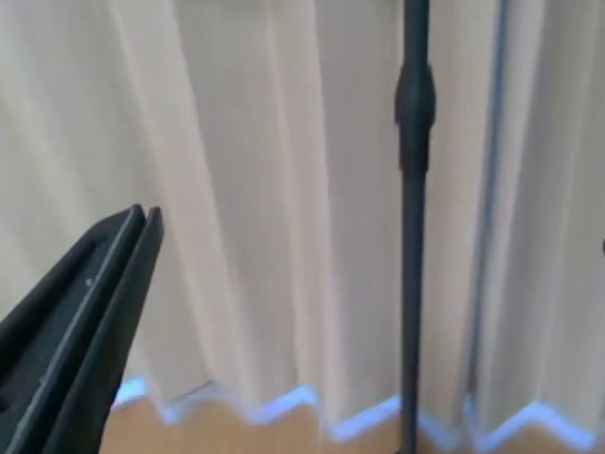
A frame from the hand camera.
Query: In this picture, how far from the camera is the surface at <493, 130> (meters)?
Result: 0.750 meters.
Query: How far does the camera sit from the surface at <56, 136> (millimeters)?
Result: 900 millimeters.
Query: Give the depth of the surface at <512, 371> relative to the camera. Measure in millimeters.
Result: 994 millimeters.
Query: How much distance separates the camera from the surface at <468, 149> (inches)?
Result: 29.9 inches.
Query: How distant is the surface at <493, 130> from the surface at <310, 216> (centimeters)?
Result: 28.0 centimeters.
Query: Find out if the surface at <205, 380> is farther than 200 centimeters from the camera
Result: No.
